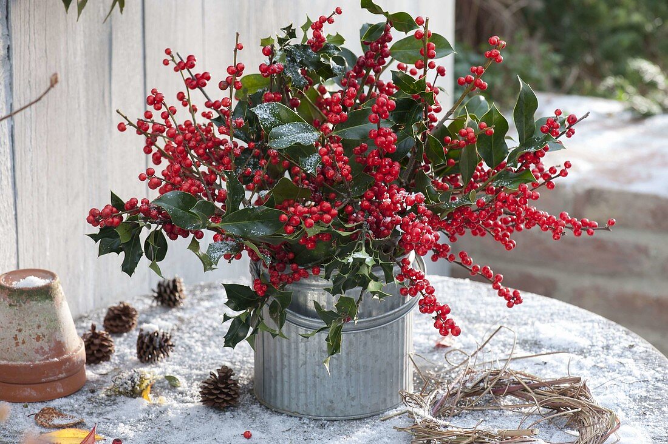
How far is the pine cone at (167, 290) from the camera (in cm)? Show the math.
Endpoints: (152, 295), (185, 295)
Actual span ≈ 4.5 cm
Span in pixels = 185 - 152 = 33 px
Focal length ≈ 1720 px
Distance from the camera = focal length · actual span / span in pixels = 1720 · 4.5 / 33 = 234.5 cm
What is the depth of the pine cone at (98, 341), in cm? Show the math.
Endpoints: (93, 323), (93, 364)
Actual span ≈ 5.2 cm
Span in pixels = 364 - 323 = 41 px
Distance from the camera = focal length · actual span / span in pixels = 1720 · 5.2 / 41 = 218.1 cm
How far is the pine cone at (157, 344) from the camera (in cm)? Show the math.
Endpoints: (136, 346), (174, 346)
Actual span ≈ 4.8 cm
Span in pixels = 174 - 136 = 38 px
Distance from the camera = focal length · actual span / span in pixels = 1720 · 4.8 / 38 = 217.3 cm
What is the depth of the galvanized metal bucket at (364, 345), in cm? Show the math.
Endpoints: (252, 348), (412, 348)
Actual span ≈ 18.5 cm
Span in pixels = 412 - 252 = 160 px
Distance from the camera = focal length · actual span / span in pixels = 1720 · 18.5 / 160 = 198.9 cm
